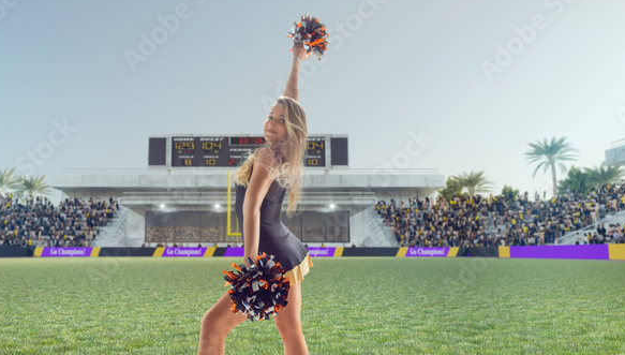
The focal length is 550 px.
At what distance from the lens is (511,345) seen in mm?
6369

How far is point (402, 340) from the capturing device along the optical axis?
259 inches

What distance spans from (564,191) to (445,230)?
4573 centimetres

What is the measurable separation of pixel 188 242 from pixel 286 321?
45.9m

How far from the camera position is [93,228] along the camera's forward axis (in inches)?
1727

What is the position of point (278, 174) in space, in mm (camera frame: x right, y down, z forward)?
(-206, -18, 3168)

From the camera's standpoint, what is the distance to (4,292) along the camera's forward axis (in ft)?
36.8

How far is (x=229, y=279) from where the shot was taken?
3.01 metres

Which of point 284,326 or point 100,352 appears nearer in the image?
point 284,326

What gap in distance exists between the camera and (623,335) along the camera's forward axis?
7073 mm

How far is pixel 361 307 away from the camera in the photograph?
9712 mm

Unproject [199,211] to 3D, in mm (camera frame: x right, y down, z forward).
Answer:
(-10138, 3073, 48216)

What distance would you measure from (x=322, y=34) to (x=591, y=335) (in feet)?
17.4

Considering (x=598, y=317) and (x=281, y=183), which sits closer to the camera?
(x=281, y=183)

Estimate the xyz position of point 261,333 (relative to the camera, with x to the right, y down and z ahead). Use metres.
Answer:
(-0.67, 1.98, 6.98)

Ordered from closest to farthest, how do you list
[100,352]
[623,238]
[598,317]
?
[100,352], [598,317], [623,238]

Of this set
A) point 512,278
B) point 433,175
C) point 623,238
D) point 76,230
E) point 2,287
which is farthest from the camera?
point 433,175

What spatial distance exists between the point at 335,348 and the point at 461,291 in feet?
23.7

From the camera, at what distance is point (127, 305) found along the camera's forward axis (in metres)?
9.48

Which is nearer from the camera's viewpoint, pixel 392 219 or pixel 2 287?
pixel 2 287

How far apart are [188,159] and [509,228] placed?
2417 cm

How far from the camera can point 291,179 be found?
3.29 m

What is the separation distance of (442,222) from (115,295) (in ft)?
114
